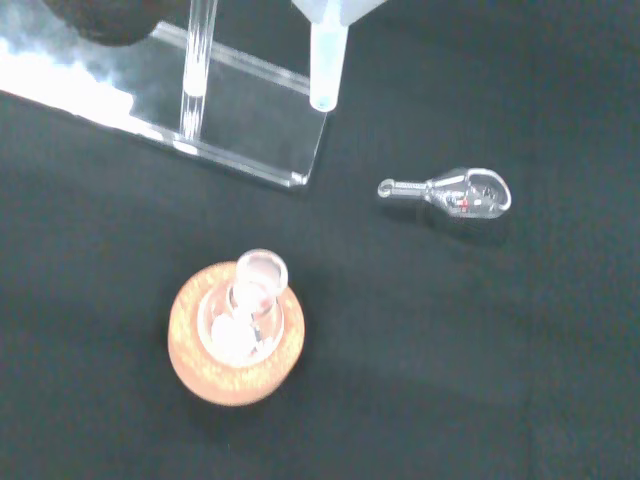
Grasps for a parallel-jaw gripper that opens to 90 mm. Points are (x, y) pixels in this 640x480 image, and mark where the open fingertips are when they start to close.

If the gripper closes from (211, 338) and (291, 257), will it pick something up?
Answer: Yes

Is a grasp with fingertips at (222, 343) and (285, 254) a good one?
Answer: Yes

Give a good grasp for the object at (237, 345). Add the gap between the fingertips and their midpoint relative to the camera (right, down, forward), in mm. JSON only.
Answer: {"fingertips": [[215, 264], [300, 294]], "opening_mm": 49, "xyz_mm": [-36, 21, 337]}

